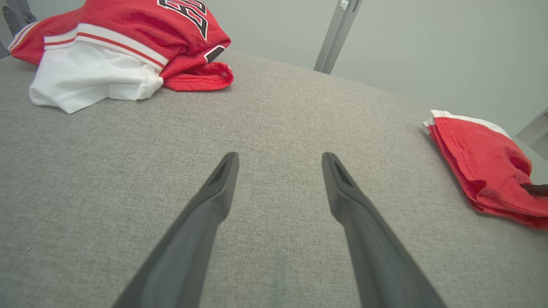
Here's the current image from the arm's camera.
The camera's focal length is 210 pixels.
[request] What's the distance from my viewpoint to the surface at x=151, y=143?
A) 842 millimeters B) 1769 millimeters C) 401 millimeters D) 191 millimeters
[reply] D
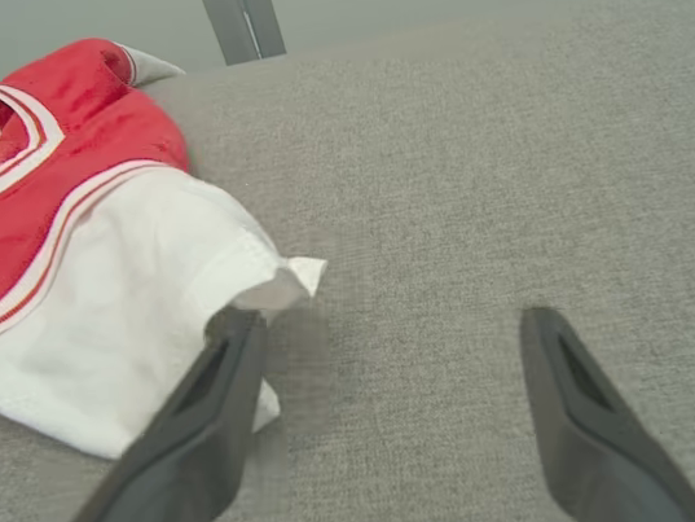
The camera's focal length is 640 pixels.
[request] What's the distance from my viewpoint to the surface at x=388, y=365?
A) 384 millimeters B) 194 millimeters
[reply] B
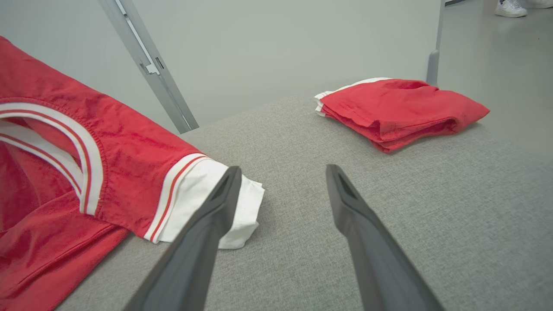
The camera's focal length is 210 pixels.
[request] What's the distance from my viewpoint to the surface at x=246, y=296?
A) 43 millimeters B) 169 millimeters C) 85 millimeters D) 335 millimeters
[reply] B
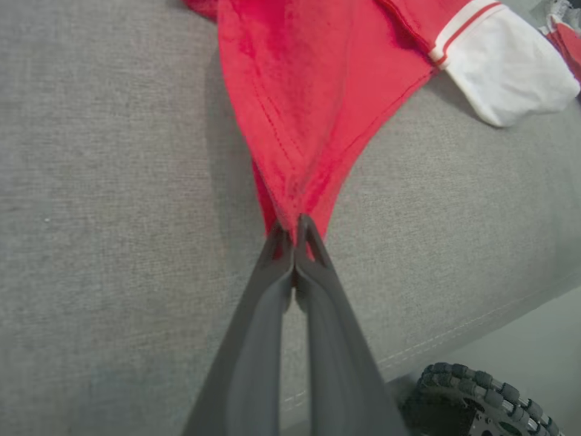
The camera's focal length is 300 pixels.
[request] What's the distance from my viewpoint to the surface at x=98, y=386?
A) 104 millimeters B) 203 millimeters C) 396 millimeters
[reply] A
